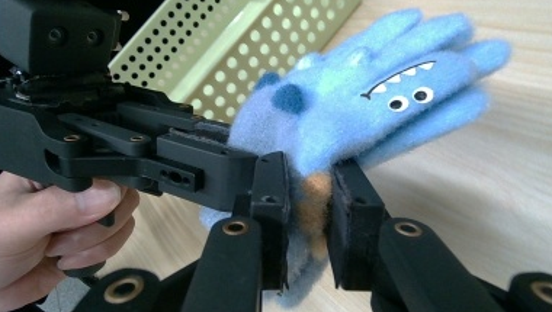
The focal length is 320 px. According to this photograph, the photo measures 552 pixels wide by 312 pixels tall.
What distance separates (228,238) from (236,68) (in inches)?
8.63

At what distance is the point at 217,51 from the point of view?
0.430 metres

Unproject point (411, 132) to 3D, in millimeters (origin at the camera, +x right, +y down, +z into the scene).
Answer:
(39, -7, 91)

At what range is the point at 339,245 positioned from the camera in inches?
3.15

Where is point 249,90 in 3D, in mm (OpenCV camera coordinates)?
(-24, -58, 281)

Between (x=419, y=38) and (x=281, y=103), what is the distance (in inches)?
1.85

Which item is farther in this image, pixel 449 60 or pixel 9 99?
pixel 9 99

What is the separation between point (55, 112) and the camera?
0.138 m

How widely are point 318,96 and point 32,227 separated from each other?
0.445 feet

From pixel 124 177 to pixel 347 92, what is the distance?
94mm

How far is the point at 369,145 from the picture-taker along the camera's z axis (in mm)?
93

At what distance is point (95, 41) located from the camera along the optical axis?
164 millimetres

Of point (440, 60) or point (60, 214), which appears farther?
point (60, 214)

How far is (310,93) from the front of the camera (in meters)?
0.106

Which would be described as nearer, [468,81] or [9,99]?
[468,81]

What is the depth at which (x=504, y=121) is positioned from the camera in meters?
0.191

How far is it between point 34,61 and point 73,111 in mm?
27

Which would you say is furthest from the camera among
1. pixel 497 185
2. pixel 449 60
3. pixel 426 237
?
pixel 497 185

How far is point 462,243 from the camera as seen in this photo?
17.3cm

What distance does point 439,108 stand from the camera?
87mm

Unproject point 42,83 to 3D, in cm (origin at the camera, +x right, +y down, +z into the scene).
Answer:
(-11.0, -3.4, 14.6)

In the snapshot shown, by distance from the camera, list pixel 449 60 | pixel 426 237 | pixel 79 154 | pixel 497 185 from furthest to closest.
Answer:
pixel 497 185 → pixel 79 154 → pixel 449 60 → pixel 426 237

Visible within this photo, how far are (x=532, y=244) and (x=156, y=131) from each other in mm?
197
